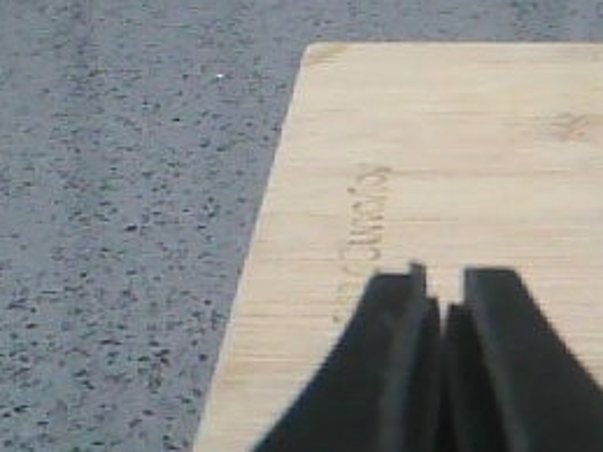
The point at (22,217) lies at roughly 319 millimetres from the camera.
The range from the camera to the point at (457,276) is 252 millimetres.
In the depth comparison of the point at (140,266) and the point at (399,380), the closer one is the point at (399,380).
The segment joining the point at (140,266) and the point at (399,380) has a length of 203 millimetres.
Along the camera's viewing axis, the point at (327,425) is 90 millimetres out.
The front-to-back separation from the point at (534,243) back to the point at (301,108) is 67 millimetres.
